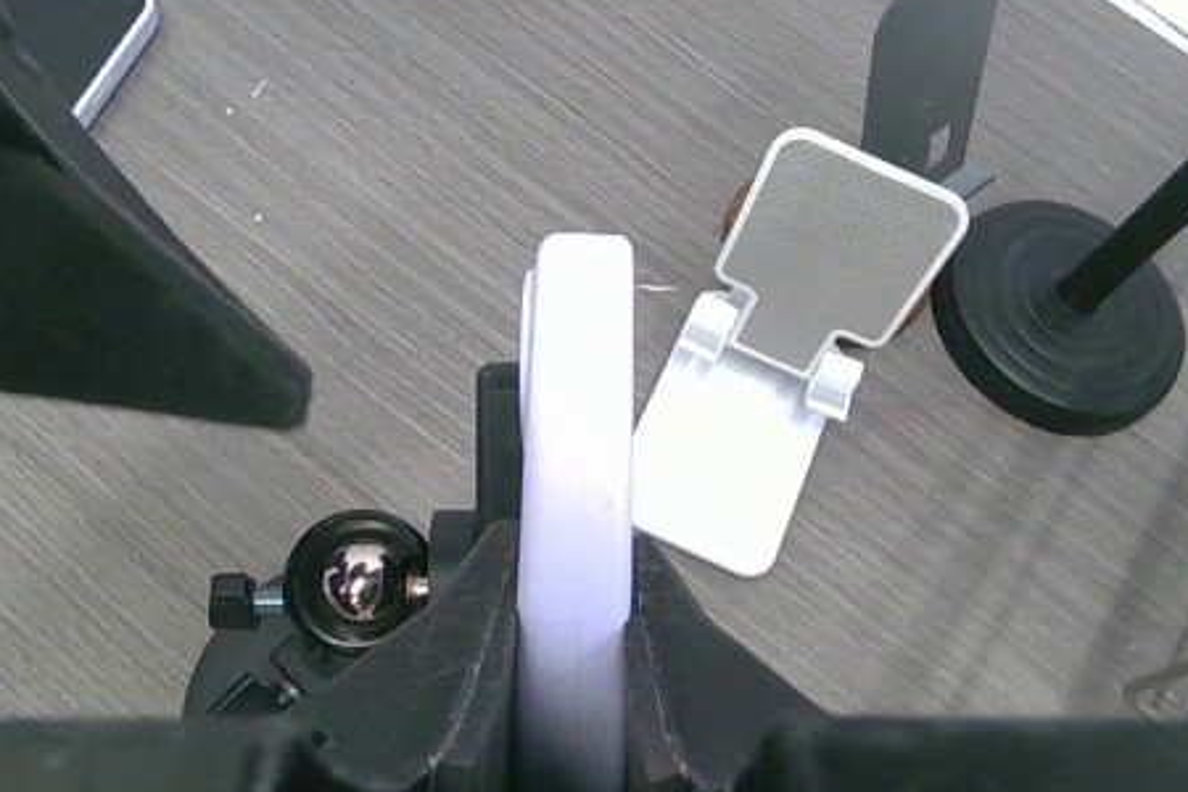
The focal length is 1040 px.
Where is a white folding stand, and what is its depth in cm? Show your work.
Position in the image: (840, 238)
Opposite edges: (694, 552), (880, 162)
Size in pixels = sqrt((880 - 694)^2 + (552 - 162)^2) = 432 px
True size: about 14.9 cm
Depth = focal length * true size / size in pixels = 1040 * 14.9 / 432 = 35.9 cm
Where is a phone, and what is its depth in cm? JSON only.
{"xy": [85, 19], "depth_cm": 42.1}
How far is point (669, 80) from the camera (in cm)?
47.4
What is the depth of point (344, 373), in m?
0.386
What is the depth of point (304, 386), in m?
0.201
